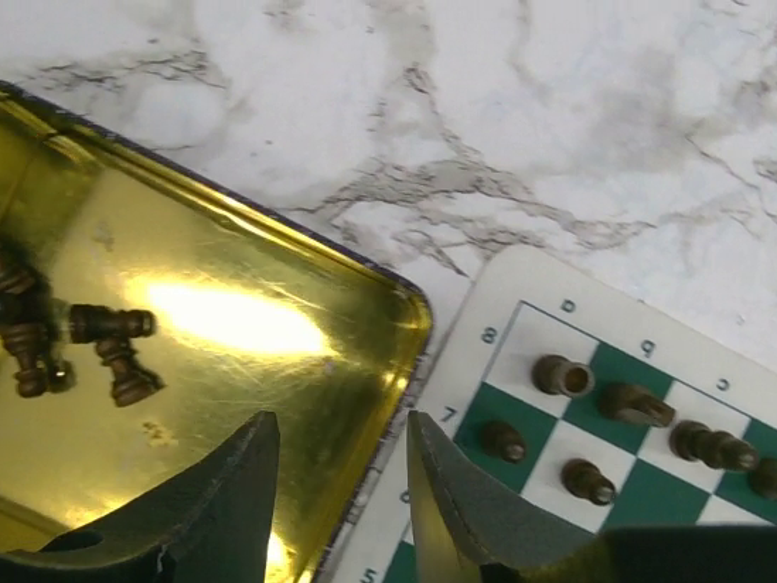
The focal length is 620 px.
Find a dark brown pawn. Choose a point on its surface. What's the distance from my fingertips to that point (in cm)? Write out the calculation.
Where the fingertips would meet: pixel (341, 424), depth ≈ 14.9 cm
Dark brown pawn: pixel (96, 321), depth ≈ 23.2 cm
Ahead = object depth − fingertip depth = 23.2 − 14.9 = 8.3 cm
Right of the fingertips ≈ -9.7 cm
Down from the fingertips ≈ -2.8 cm
Total distance = √(ahead² + right² + down²) = √(8.3² + (-9.7)² + (-2.8)²) = 13.1 cm
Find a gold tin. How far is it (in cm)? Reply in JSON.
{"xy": [292, 333], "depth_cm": 24.8}
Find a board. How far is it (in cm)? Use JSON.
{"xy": [538, 310], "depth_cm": 25.4}
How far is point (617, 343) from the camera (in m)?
0.255
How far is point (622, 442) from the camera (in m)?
0.257
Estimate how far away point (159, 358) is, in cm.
24.7
